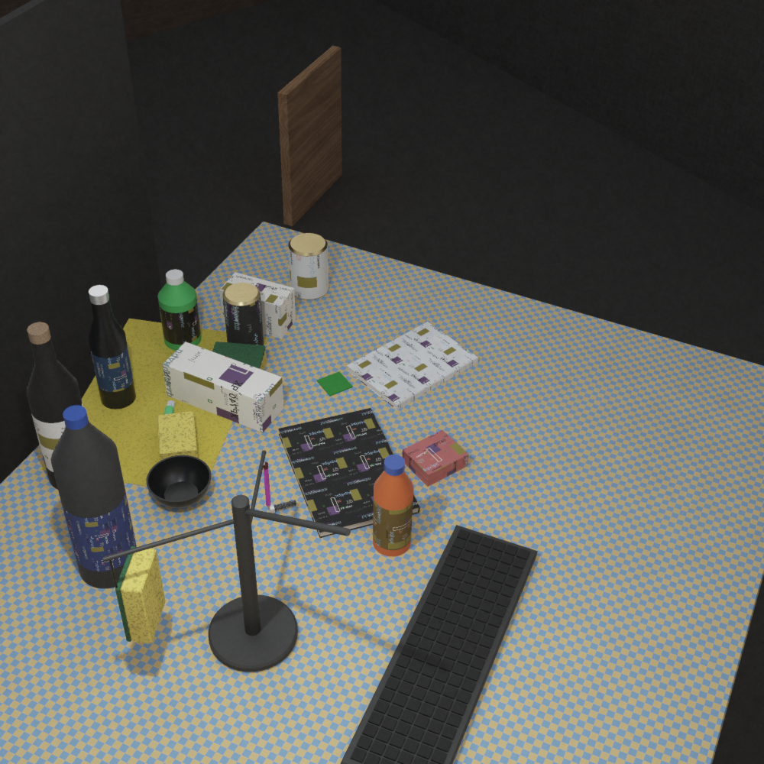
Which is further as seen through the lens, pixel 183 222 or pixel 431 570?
pixel 183 222

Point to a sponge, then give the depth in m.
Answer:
(140, 596), 1.394 m

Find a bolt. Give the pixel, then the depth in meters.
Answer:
(282, 506), 1.746 meters

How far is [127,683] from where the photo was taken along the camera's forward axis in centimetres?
151.5

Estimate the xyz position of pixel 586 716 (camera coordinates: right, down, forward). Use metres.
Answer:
(0.272, 0.445, 1.490)

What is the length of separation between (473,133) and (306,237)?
2.16 meters

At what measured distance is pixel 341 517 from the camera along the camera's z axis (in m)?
1.73

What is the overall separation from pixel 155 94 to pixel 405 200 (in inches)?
47.14

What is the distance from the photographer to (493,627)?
1573 mm

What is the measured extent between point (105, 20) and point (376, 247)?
1528mm

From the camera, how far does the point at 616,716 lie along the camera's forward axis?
149.1 cm

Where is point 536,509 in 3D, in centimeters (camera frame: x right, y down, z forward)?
(24.4, 20.1, 176.4)

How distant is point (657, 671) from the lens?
5.066 ft

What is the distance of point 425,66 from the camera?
4.53 m

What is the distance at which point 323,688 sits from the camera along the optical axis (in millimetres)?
1514

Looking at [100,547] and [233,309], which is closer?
[100,547]

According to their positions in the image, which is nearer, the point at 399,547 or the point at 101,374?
the point at 399,547

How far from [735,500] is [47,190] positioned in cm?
137.9

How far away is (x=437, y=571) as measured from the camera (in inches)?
64.98
